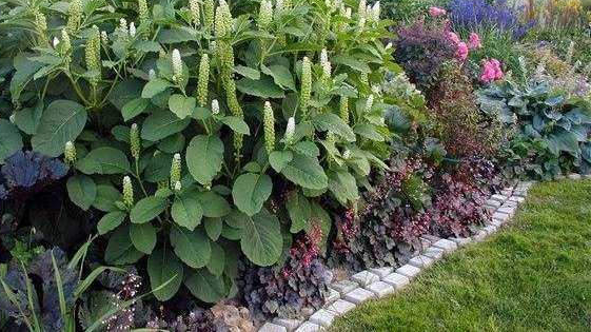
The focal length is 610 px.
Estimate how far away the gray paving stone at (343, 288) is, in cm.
337.5
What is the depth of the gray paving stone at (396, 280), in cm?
350.6
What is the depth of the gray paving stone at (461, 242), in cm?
408.2
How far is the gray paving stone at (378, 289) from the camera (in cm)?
339.6
